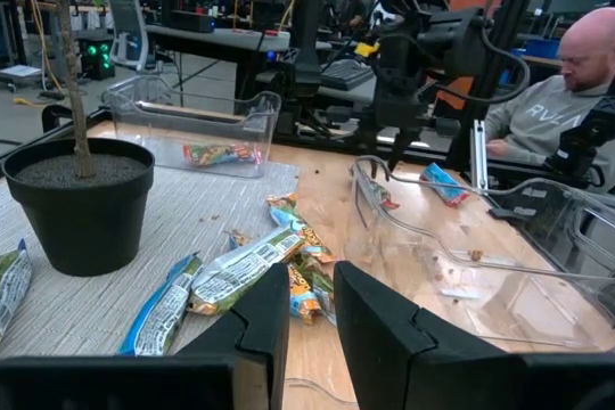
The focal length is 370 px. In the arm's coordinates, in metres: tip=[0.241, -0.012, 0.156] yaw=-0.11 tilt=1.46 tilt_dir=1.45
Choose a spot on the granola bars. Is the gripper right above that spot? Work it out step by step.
Granola bars: at (237, 273)
Going straight down, the gripper lands: below the picture
Offset right in the picture: about -0.025 m
Offset up in the picture: about 0.179 m
Picture right, in the arm's axes = (cos(yaw), sin(yaw)) = (cos(-0.11), sin(-0.11)) = (0.994, -0.110)
Picture up, in the arm's axes = (-sin(yaw), cos(yaw)) = (0.110, 0.994)
Move = offset right * picture right + offset up * picture up = -0.025 * (0.994, -0.110) + 0.179 * (0.110, 0.994) = (-0.005, 0.181) m
New position = tip + move = (0.241, -0.012) + (-0.005, 0.181) = (0.236, 0.169) m
Length of the move = sqrt((-0.005)^2 + 0.181^2) = 0.181 m
Lined up (within 0.02 m)? 0.181 >= 0.02, so no
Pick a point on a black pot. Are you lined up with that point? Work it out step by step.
Black pot: at (79, 205)
Going straight down, the gripper lands: below the picture
Offset right in the picture: about -0.153 m
Offset up in the picture: about 0.167 m
Picture right, in the arm's axes = (cos(yaw), sin(yaw)) = (cos(-0.11), sin(-0.11)) = (0.994, -0.110)
Picture up, in the arm's axes = (-sin(yaw), cos(yaw)) = (0.110, 0.994)
Move = offset right * picture right + offset up * picture up = -0.153 * (0.994, -0.110) + 0.167 * (0.110, 0.994) = (-0.134, 0.183) m
New position = tip + move = (0.241, -0.012) + (-0.134, 0.183) = (0.107, 0.171) m
Length of the move = sqrt((-0.134)^2 + 0.183^2) = 0.227 m
Lined up (within 0.02 m)? 0.227 >= 0.02, so no
